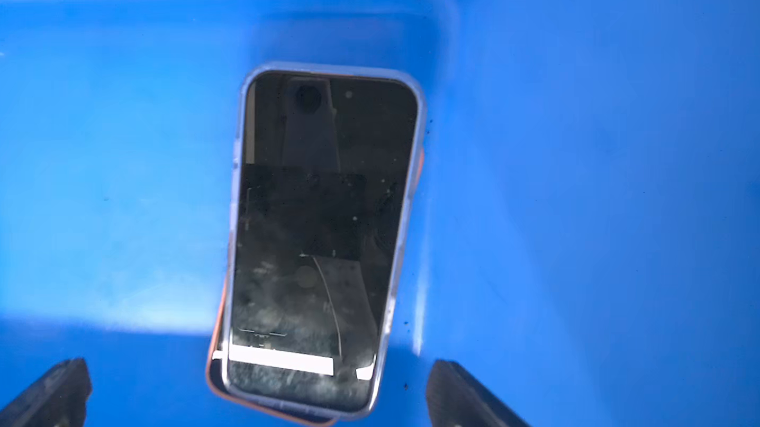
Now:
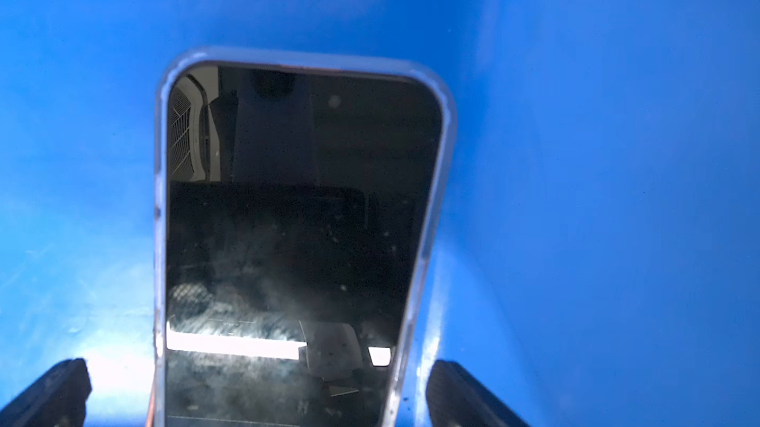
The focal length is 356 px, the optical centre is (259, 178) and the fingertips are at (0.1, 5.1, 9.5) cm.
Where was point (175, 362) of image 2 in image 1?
[240, 270]
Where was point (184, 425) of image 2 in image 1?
[244, 317]
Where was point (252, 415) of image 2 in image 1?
[291, 311]
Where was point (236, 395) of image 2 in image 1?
[281, 296]
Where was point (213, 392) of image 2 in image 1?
[265, 293]
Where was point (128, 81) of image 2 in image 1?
[217, 92]
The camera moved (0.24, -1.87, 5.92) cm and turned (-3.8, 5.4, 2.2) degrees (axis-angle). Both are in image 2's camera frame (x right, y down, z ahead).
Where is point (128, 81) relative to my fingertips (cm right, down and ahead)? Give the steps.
Match in image 1: (217, 92)
Lens distortion: small
Without the rotation = (217, 92) rotated by (3.8, -5.4, -2.2) degrees = (177, 67)
Disparity in x = 177 − 128 = 49 px
Pixels from centre = 177 − 259 = -82 px
Depth = (focal length × move right − pixels from centre × move ahead) ÷ disparity = (356 × 0.24 − (-82) × 5.92) ÷ 49 = (85.44 − (-485.44)) ÷ 49 = 570.88 ÷ 49 = 11.7 cm
Right of the camera ≈ -4.3 cm
Down from the camera ≈ -2.9 cm
From the fingertips = (right, down, depth) − fingertips = (-4.3, -2.9, 11.7) − (0.1, 5.1, 9.5) = (-4.4, -8.0, 2.2) cm
Between the fingers? no
